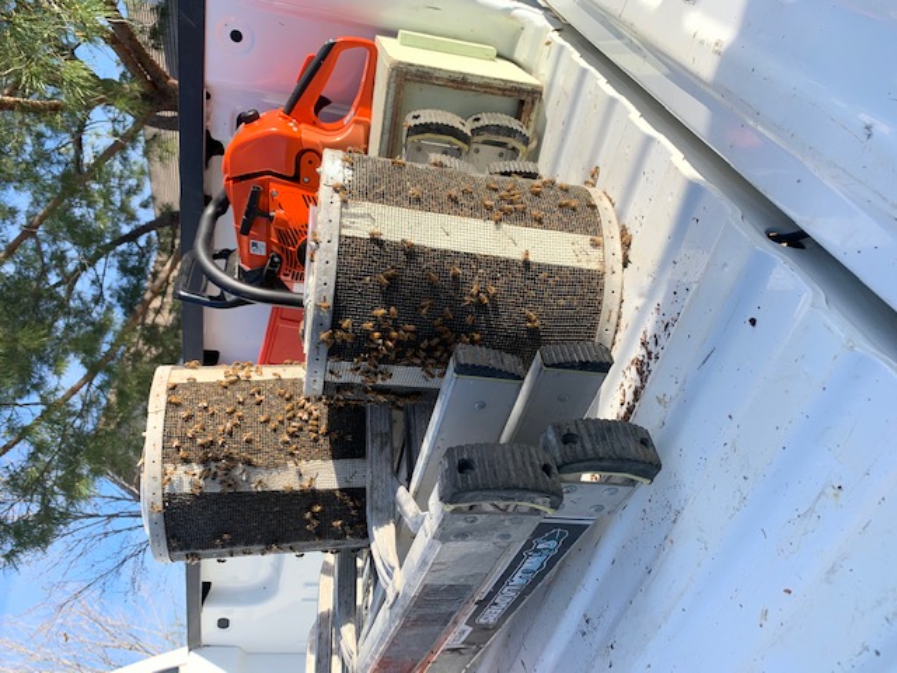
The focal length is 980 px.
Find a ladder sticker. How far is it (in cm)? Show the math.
Position in the image: (519, 579)
Opposite edges: (457, 645), (572, 520)
Size in pixels = √((572 − 457)² + (645 − 520)²) = 170 px
Physical size ≈ 16.7 cm
Depth = focal length × physical size / size in pixels = 980 × 16.7 / 170 = 96.3 cm
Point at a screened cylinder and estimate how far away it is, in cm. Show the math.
Position in the image: (450, 272)
Opposite edges: (307, 289), (618, 250)
Size in pixels = √((618 − 307)² + (289 − 250)²) = 313 px
Physical size ≈ 32.2 cm
Depth = focal length × physical size / size in pixels = 980 × 32.2 / 313 = 100.8 cm
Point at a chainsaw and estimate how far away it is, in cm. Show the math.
Position in the image: (276, 189)
Opposite edges: (215, 307), (352, 38)
Size in pixels = √((352 − 215)² + (307 − 38)²) = 302 px
Physical size ≈ 41.4 cm
Depth = focal length × physical size / size in pixels = 980 × 41.4 / 302 = 134.3 cm
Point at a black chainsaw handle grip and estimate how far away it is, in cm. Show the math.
Position in the image: (226, 278)
Opposite edges: (199, 218), (290, 307)
Size in pixels = √((290 − 199)² + (307 − 218)²) = 127 px
Physical size ≈ 16.6 cm
Depth = focal length × physical size / size in pixels = 980 × 16.6 / 127 = 128.1 cm
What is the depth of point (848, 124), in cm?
75.8
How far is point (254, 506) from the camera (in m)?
1.139
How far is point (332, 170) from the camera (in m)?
1.000
